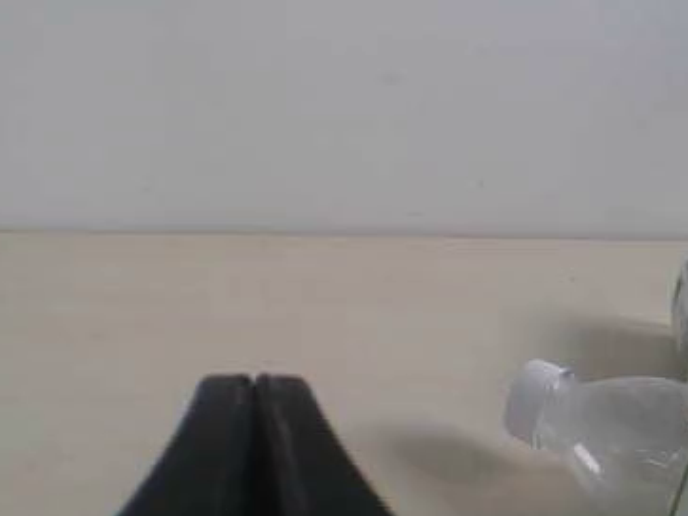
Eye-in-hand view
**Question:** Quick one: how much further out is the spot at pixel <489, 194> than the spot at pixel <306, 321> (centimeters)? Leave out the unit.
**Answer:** 12.1

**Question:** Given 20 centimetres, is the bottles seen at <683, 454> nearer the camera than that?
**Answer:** nope

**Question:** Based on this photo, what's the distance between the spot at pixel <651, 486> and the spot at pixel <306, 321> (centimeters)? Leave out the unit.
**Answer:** 23.7

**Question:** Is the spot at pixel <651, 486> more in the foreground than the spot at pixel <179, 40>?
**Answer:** yep

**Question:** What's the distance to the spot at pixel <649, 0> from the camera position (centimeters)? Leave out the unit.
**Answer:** 64.9

